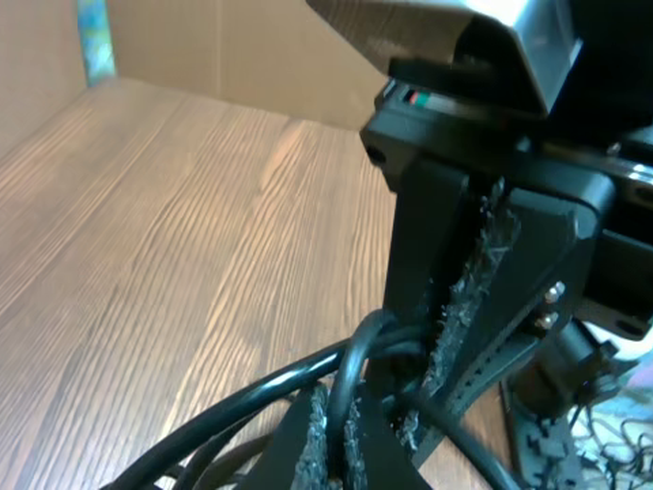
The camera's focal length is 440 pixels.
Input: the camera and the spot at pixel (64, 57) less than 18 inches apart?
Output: No.
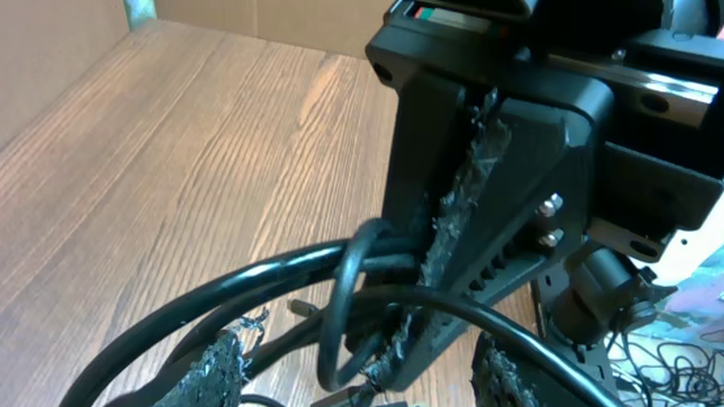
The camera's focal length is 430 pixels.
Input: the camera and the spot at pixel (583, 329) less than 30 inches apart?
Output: Yes.
